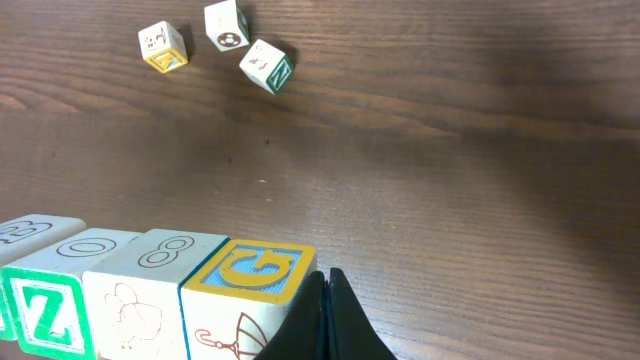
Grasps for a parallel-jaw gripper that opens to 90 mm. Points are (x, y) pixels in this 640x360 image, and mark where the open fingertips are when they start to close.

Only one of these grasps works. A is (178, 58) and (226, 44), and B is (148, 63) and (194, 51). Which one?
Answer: B

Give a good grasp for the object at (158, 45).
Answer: [[138, 78], [206, 49]]

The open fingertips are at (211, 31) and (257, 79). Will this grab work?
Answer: No

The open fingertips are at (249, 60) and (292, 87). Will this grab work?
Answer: Yes

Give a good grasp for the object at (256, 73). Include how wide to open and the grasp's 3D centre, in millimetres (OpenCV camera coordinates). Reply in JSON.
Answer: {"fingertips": [[238, 58], [303, 90]], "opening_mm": 74, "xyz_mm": [-43, -95, 294]}

